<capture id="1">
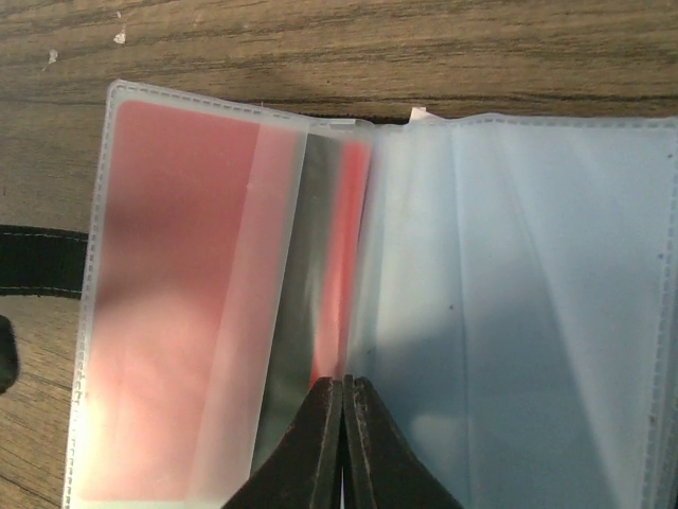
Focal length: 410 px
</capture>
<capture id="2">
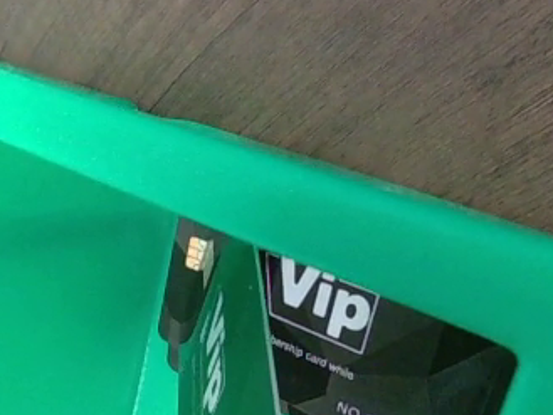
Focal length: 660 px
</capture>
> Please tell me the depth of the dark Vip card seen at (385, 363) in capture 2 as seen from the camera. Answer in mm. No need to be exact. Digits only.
146
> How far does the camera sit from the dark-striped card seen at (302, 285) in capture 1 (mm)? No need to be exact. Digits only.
103
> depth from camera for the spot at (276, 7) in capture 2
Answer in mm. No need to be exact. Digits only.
163
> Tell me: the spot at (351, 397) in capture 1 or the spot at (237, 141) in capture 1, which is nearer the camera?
spot at (351, 397) in capture 1
